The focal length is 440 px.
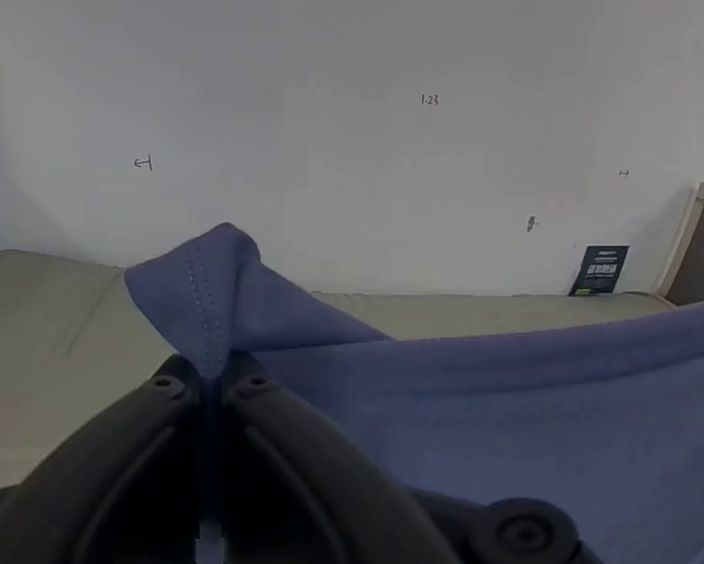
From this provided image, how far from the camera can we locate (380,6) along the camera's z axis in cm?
77.7

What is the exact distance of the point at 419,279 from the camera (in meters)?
1.168

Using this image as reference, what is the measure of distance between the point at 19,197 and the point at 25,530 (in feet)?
4.063

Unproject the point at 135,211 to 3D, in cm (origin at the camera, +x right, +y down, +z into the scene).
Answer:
(-53.0, -16.2, 97.9)

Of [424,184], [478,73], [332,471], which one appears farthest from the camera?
[424,184]

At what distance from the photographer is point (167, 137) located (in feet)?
2.895

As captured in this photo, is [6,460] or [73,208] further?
[73,208]

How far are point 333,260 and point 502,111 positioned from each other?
1.769ft

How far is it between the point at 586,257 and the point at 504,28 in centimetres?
68.6

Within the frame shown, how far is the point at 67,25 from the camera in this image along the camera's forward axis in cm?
69.2

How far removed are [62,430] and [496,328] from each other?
0.933 metres

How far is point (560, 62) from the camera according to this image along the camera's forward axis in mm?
887

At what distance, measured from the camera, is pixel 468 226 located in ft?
3.596

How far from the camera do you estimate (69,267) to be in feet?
3.066

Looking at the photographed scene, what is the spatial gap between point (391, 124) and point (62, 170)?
81.5 cm

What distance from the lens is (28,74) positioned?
74.0cm

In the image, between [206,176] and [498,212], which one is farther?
[498,212]

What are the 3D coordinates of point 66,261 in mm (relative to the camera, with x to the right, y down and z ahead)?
(-708, -22, 947)

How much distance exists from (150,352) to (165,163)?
1.440ft

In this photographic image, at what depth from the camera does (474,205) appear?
3.490 feet

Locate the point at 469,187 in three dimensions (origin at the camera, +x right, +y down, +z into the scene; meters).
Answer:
(0.288, -0.210, 1.034)

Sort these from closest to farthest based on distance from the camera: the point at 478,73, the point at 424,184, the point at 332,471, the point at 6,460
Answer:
the point at 332,471 → the point at 6,460 → the point at 478,73 → the point at 424,184
